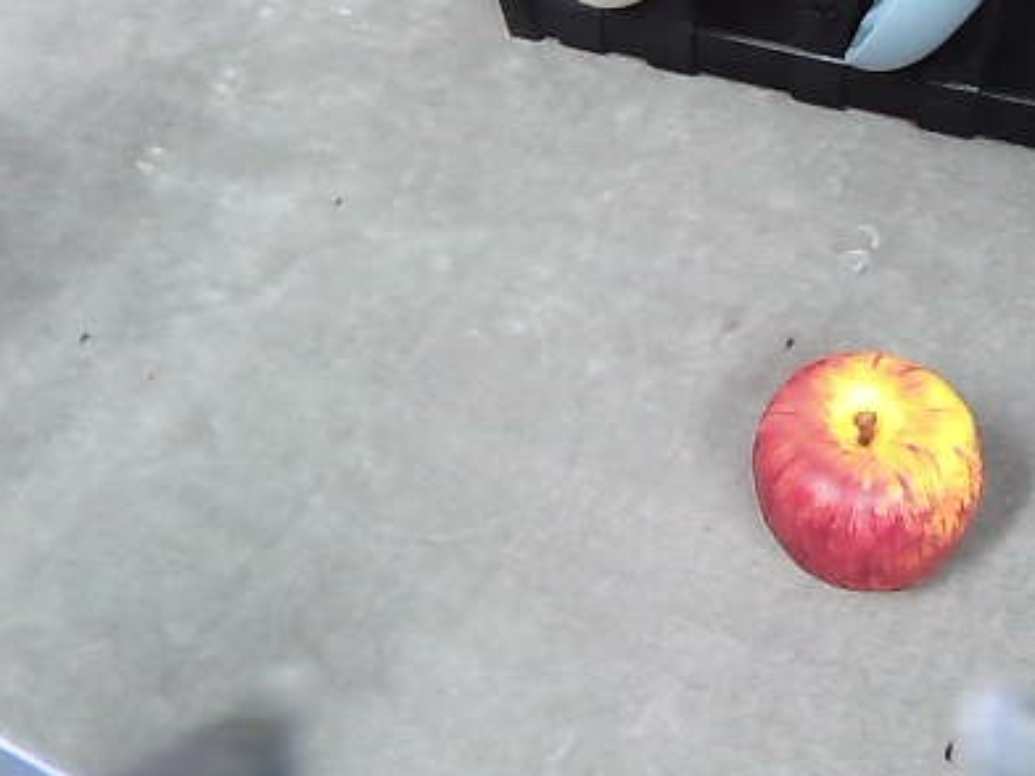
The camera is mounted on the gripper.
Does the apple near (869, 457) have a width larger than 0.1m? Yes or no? no
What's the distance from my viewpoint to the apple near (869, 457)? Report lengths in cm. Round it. 36cm
